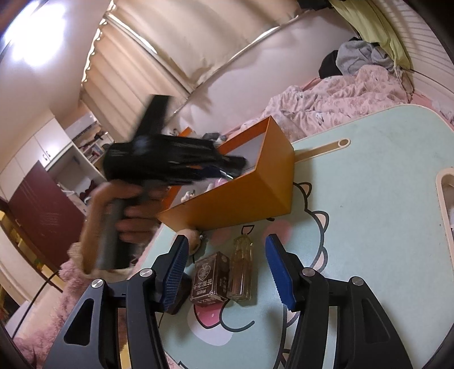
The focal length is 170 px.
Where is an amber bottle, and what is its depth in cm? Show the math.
Pixel: (241, 270)
Edges: (229, 267), (252, 268)
Apparent span = √((252 - 229)² + (268 - 267)²) = 23 px
True span ≈ 2.2 cm
Depth = focal length × true span / apparent span = 170 × 2.2 / 23 = 16.3 cm
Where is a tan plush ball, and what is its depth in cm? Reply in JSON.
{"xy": [193, 237], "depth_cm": 24.6}
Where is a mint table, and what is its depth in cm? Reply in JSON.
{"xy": [369, 199], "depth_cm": 11.8}
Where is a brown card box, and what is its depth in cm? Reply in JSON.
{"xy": [211, 280], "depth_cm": 16.0}
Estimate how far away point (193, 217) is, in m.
0.255
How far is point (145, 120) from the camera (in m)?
0.166
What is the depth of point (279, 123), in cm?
64.6
